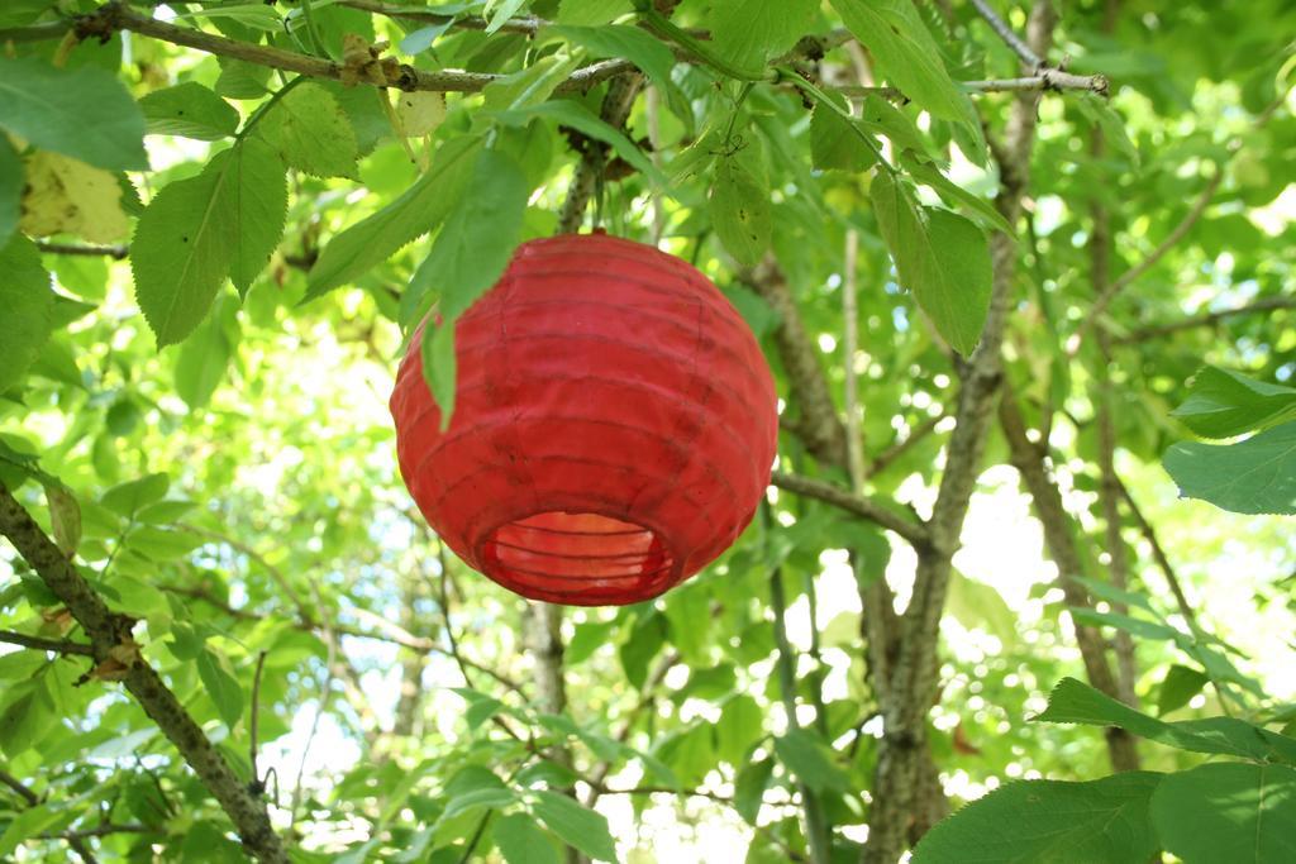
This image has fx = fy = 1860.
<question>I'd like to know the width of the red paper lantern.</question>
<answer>Close to 16.3cm.</answer>
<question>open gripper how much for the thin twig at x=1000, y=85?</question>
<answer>Probably around 0.7cm.</answer>
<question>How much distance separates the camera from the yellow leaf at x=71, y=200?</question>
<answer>Looks like 79.7cm.</answer>
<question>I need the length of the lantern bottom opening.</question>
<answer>Roughly 10.0cm.</answer>
